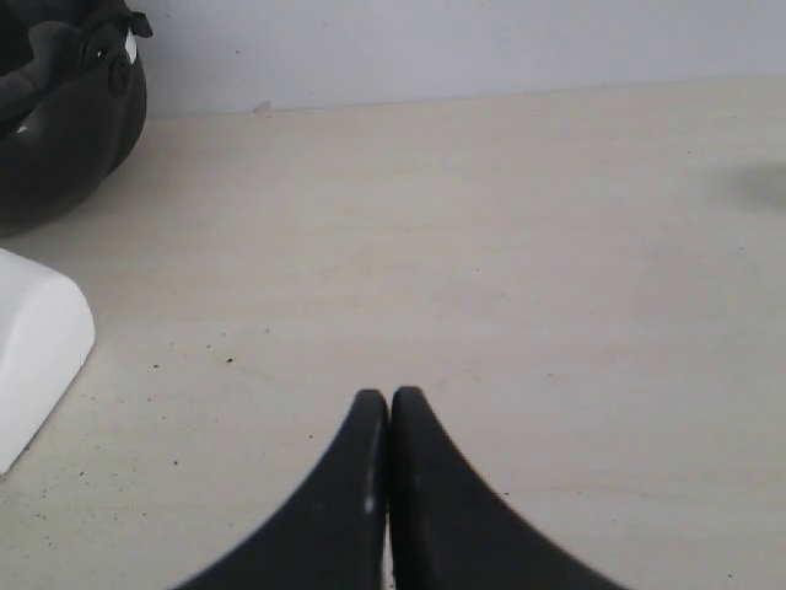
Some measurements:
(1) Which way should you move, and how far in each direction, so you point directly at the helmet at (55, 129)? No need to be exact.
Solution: Roughly 0.23 meters to the left and 0.01 meters up.
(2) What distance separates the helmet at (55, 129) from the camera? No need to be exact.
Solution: I'd estimate 0.43 meters.
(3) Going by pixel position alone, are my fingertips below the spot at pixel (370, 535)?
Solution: No.
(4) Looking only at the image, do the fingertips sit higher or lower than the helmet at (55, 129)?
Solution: The fingertips are lower in the image.
